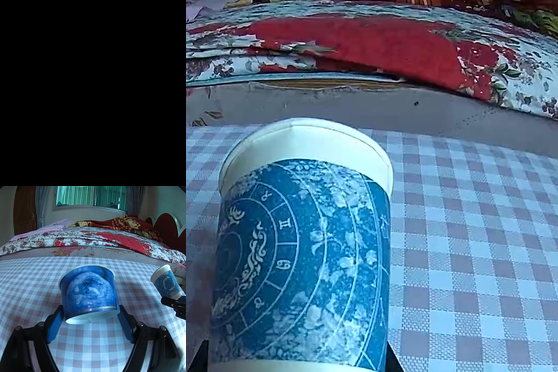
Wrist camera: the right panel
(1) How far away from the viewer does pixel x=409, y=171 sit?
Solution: 27.7 cm.
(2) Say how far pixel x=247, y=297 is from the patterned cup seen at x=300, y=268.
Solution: 1.6 cm.
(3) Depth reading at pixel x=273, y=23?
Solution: 41.7 cm.
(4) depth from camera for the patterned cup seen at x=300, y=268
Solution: 8.0 cm.
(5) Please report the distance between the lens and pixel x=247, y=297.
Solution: 7.6 cm.
